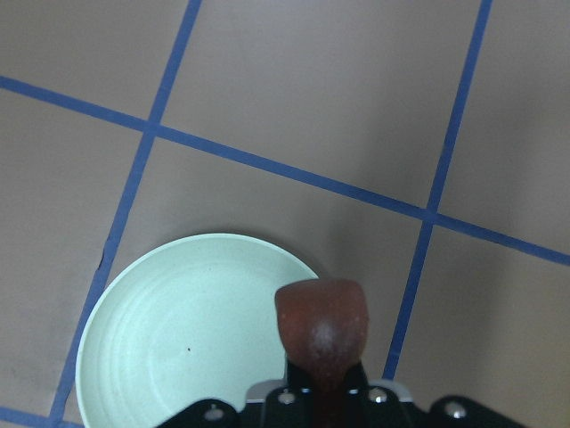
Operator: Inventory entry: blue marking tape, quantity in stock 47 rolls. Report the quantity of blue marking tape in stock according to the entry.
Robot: The entry lists 47 rolls of blue marking tape in stock.
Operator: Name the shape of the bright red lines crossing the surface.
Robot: The lines are blue, forming a grid.
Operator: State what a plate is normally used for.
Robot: Holding or serving food.
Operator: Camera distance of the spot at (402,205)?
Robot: About 34.5 centimetres.
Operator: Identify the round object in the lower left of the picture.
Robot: It is a pale green plate or shallow dish.
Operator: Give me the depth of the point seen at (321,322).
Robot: About 15.1 centimetres.
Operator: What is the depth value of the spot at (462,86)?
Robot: About 35.7 centimetres.
